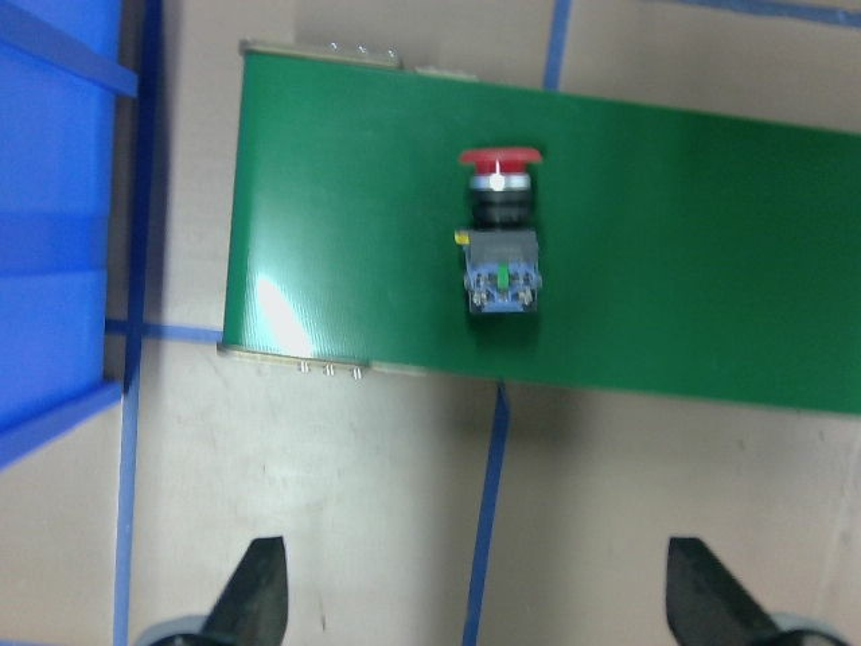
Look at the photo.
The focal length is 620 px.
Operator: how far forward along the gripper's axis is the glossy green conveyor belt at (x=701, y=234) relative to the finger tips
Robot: 179mm or so.
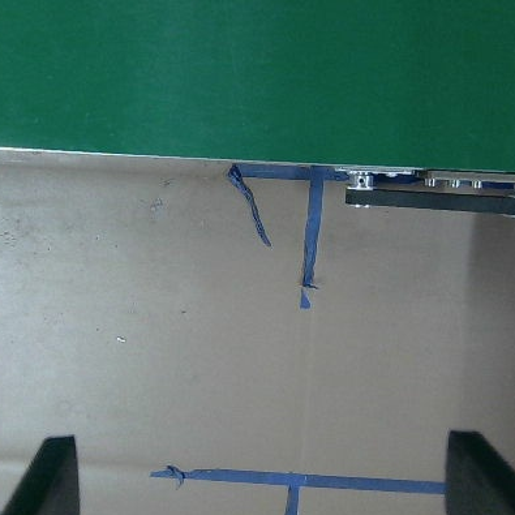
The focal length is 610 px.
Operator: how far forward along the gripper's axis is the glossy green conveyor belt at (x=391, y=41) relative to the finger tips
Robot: 226mm or so.
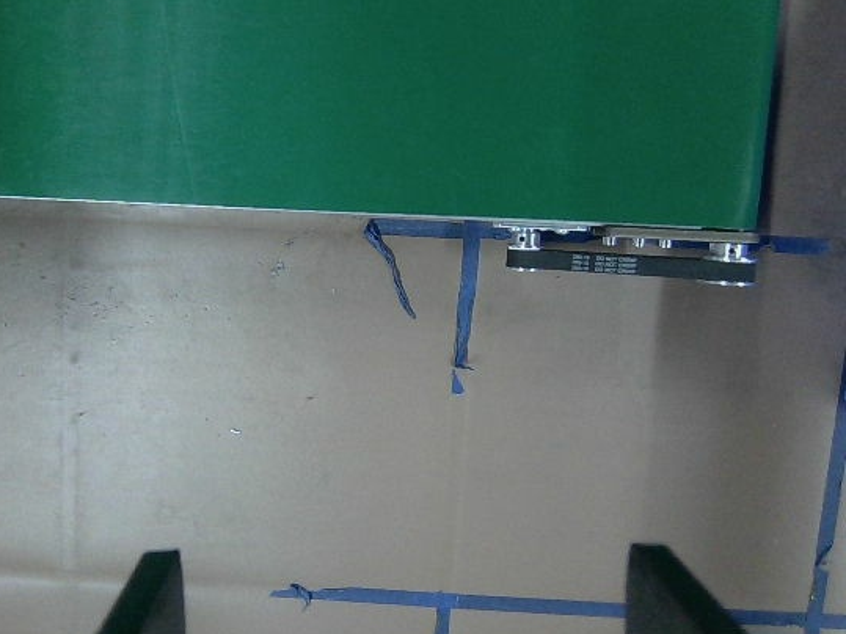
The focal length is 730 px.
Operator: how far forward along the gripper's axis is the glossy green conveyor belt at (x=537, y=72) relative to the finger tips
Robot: 223mm or so.
